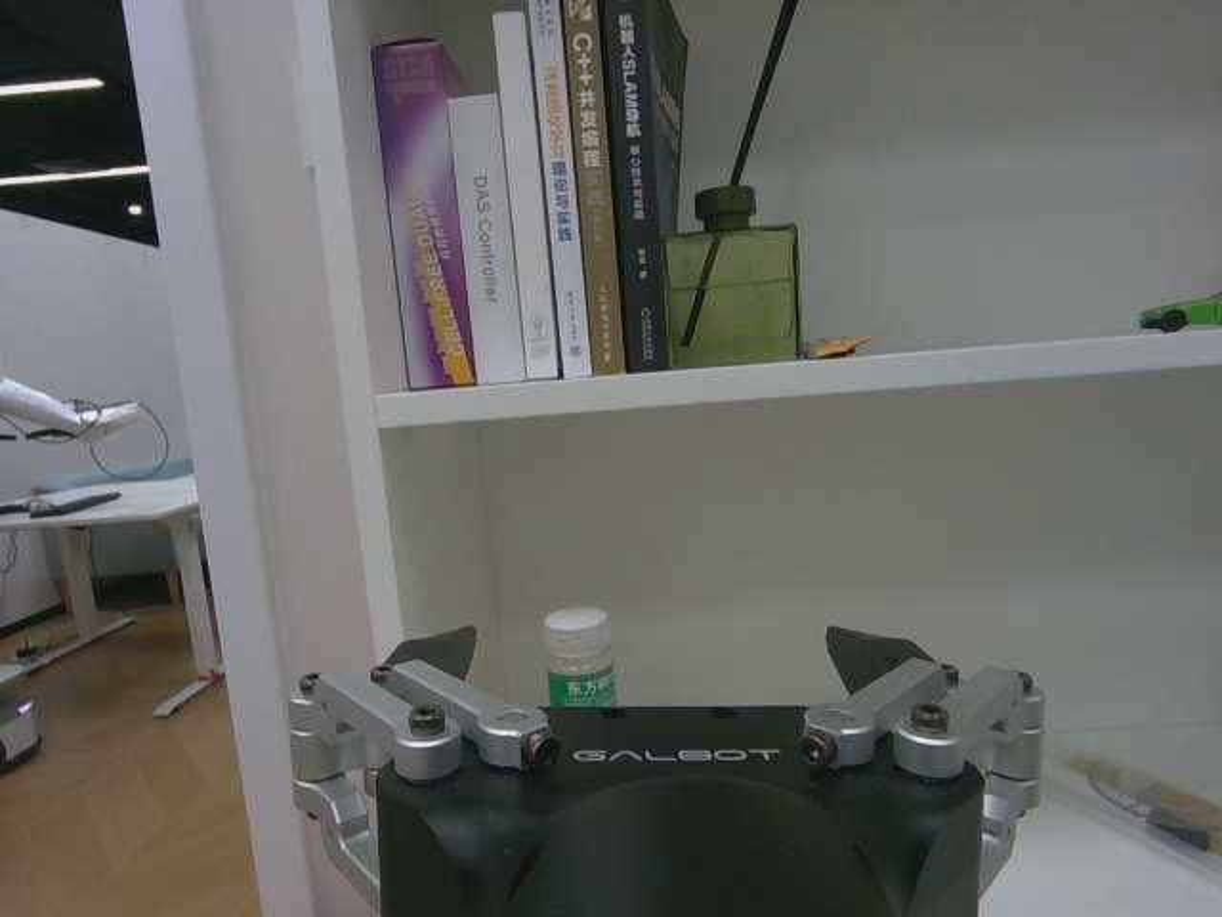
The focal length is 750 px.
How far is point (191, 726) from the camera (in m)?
2.459
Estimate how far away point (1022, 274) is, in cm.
61.3
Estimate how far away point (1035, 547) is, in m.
0.643
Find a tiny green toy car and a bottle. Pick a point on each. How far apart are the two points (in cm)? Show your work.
Tiny green toy car: at (1173, 316), depth ≈ 44.5 cm
Bottle: at (575, 631), depth ≈ 44.3 cm
Difference across the image ≈ 40.4 cm
Depth difference = 44.5 − 44.3 = 0.2 cm
Total distance = √(difference across the image² + depth difference²) = √(40.4² + 0.2²) = 40.4 cm
